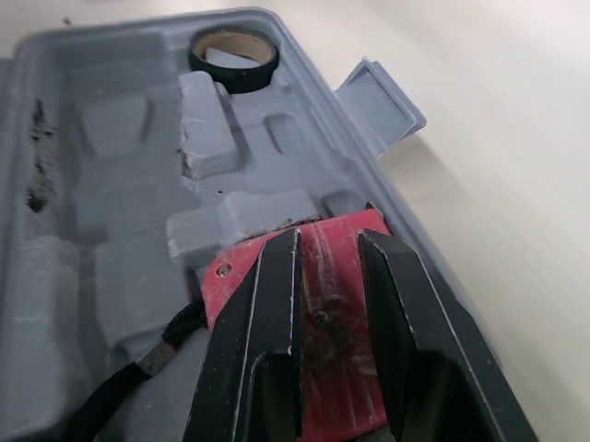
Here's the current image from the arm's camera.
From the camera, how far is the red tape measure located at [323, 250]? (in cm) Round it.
10 cm
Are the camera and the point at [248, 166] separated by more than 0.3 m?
no
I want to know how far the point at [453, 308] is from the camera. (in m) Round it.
0.06 m
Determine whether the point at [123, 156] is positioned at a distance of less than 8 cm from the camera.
no
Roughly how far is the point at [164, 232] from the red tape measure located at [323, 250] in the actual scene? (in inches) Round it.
2 in
